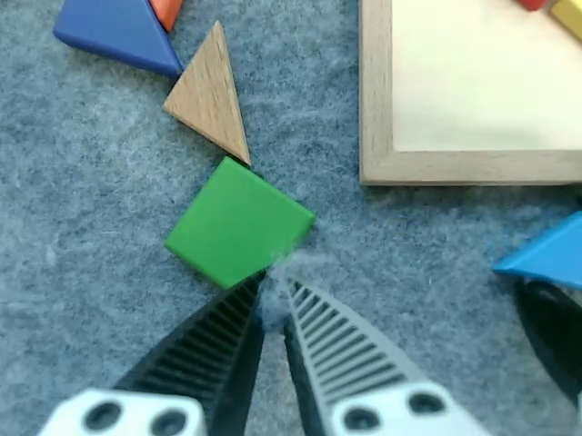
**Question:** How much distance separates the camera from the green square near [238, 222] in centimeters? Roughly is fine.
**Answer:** 13

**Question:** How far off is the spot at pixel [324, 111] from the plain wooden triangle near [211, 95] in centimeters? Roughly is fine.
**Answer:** 4

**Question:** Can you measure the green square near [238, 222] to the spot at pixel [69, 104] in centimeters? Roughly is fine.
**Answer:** 8

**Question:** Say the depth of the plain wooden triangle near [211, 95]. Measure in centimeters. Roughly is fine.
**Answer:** 13

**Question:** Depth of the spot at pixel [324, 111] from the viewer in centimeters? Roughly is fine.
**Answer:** 14

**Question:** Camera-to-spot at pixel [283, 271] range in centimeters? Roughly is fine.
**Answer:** 12

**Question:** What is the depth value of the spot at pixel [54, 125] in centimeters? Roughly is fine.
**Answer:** 15

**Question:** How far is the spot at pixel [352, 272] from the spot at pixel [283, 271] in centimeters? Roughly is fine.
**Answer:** 3

